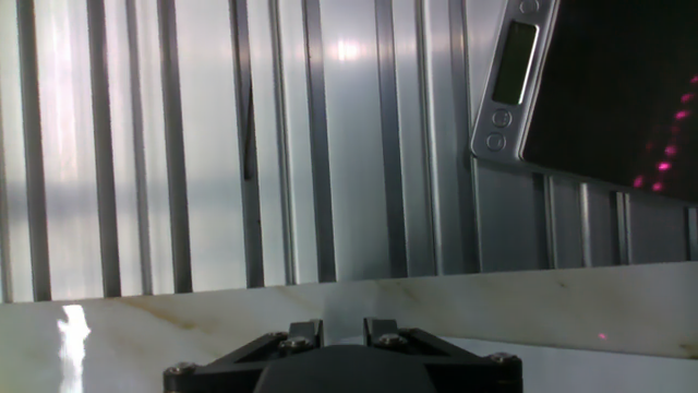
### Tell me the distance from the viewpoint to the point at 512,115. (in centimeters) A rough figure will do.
The camera is 26 cm from the point at 512,115.

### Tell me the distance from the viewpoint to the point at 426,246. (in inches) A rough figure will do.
Its depth is about 11 in.

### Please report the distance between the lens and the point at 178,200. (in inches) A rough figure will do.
I'd say 11 in.

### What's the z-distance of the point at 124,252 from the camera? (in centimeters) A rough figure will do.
The camera is 28 cm from the point at 124,252.

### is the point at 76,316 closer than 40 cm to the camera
Yes

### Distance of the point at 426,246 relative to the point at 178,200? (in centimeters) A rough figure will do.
My estimate is 14 cm.

